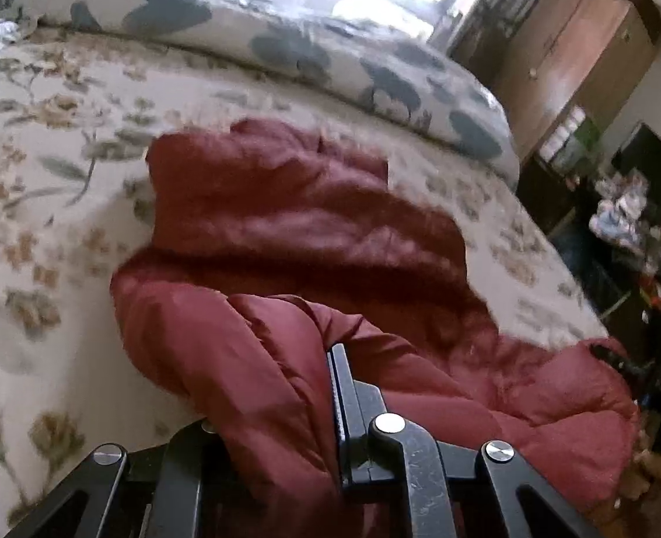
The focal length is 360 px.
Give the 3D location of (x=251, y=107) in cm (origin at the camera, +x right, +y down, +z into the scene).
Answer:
(-15.8, -33.4, 69.4)

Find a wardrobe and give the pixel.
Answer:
(581, 39)

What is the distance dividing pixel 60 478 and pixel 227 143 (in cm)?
36.0

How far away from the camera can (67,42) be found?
0.555 m

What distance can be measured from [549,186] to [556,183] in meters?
0.061

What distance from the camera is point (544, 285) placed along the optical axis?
80.1 cm

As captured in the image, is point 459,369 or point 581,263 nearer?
point 459,369

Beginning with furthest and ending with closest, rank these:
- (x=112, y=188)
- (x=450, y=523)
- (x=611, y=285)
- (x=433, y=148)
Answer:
(x=611, y=285), (x=433, y=148), (x=112, y=188), (x=450, y=523)

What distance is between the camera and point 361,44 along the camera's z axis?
102.3 cm

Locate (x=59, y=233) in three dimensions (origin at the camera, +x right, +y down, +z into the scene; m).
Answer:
(-0.276, -0.036, 0.300)

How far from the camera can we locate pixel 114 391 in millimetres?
236

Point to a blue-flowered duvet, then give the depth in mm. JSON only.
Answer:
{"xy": [249, 21], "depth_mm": 781}

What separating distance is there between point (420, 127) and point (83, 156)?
990mm

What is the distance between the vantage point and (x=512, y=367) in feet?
1.374

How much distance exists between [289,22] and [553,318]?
101.2 centimetres

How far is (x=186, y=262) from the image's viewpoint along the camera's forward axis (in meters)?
0.310

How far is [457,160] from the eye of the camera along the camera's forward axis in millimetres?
1143

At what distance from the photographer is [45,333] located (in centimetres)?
23.1

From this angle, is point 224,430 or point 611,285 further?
point 611,285

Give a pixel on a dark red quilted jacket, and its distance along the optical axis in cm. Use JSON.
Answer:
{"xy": [296, 238], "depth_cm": 34.8}
